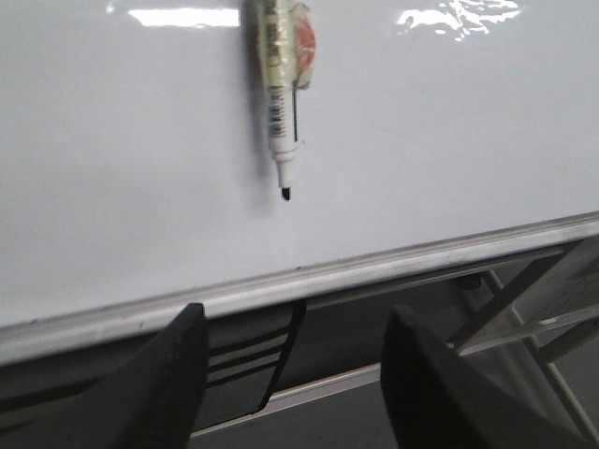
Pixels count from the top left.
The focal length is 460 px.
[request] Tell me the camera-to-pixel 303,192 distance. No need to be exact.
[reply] Around 257 millimeters
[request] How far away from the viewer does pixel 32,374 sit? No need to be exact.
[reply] Around 319 millimeters
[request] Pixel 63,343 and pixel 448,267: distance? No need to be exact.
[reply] Around 239 millimeters
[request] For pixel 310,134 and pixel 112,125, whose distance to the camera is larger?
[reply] Pixel 310,134
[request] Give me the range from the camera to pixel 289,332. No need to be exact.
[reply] Around 411 millimeters
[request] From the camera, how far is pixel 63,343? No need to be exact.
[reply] Around 231 millimeters
